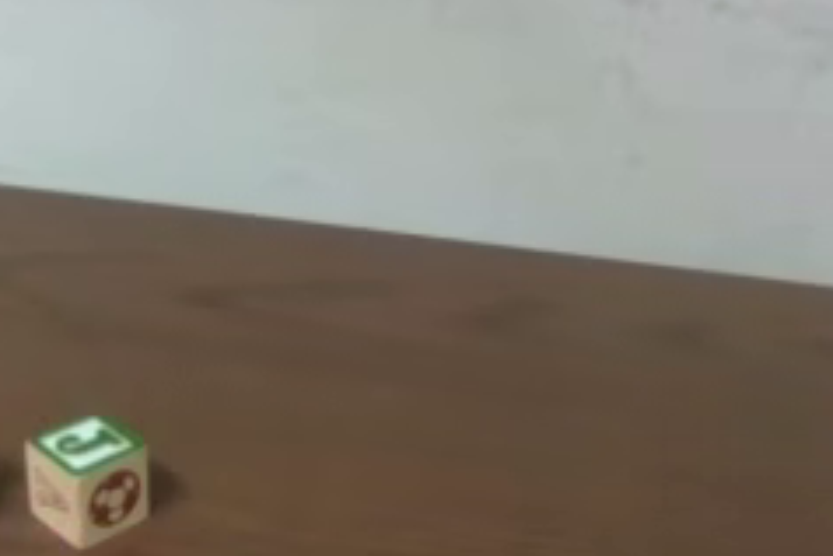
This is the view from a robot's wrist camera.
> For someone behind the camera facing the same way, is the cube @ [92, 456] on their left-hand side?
Yes
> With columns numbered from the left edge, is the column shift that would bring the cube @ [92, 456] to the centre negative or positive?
Positive
